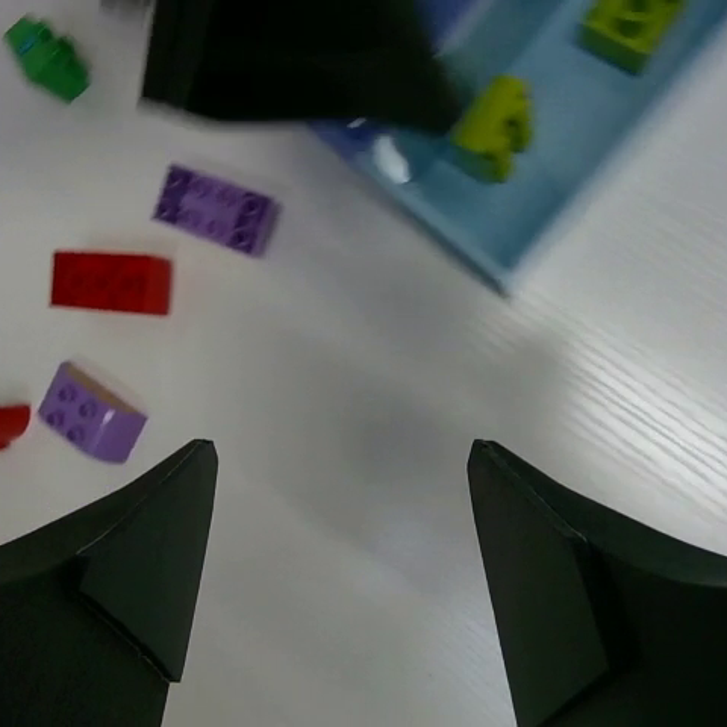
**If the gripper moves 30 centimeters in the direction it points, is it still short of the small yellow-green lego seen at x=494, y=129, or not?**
No

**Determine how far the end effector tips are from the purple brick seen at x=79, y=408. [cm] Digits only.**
22.8

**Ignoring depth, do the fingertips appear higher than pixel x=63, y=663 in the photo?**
Yes

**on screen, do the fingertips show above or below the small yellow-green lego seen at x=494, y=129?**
Below

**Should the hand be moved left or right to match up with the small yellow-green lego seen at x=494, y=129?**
right

